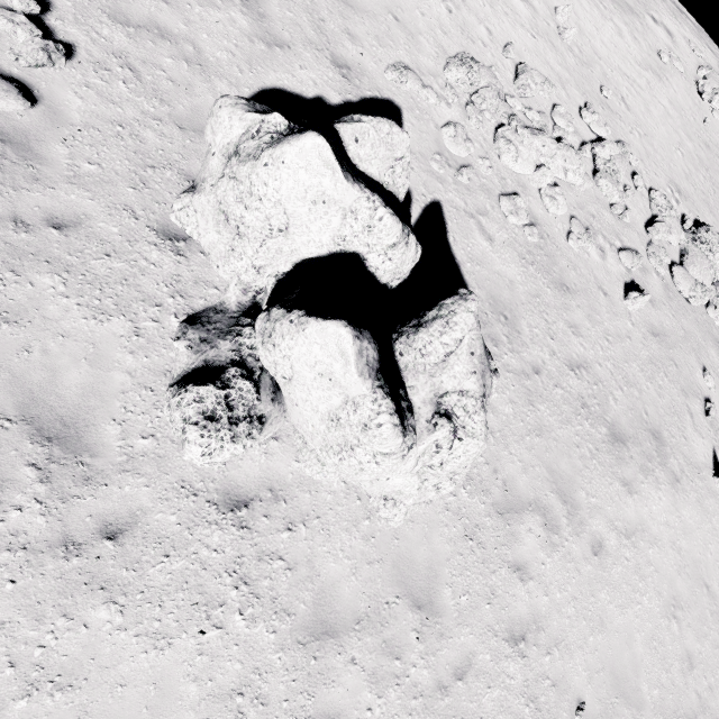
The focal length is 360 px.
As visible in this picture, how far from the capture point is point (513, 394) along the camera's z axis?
8031mm

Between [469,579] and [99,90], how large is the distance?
10.3 metres

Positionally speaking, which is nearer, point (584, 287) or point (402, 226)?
point (402, 226)

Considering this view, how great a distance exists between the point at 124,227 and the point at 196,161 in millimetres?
1780

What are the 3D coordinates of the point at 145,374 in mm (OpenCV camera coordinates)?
(-2937, 208, 4934)

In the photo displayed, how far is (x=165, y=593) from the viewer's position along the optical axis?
441 cm

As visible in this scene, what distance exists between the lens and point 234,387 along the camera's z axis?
4.81m

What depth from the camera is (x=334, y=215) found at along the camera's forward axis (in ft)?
16.1

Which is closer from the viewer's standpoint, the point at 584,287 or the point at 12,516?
the point at 12,516

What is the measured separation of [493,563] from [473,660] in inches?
61.0

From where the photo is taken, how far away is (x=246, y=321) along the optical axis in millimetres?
5395

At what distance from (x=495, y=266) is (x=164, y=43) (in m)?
8.06

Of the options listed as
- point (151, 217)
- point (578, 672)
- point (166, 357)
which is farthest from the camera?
point (578, 672)

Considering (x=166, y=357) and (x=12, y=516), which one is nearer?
(x=12, y=516)

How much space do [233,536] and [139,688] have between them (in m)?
1.75

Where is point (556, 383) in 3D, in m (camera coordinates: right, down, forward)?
(4.79, 0.59, 8.74)

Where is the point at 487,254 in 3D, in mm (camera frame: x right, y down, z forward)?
(3137, -2584, 8844)

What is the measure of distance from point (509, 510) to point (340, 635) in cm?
397

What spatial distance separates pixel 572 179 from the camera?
1087cm

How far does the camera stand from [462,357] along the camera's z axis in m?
4.83

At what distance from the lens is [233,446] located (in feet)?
15.2

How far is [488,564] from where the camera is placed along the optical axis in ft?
22.0

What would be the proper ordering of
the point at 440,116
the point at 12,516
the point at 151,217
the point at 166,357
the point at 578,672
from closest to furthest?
1. the point at 12,516
2. the point at 166,357
3. the point at 151,217
4. the point at 578,672
5. the point at 440,116
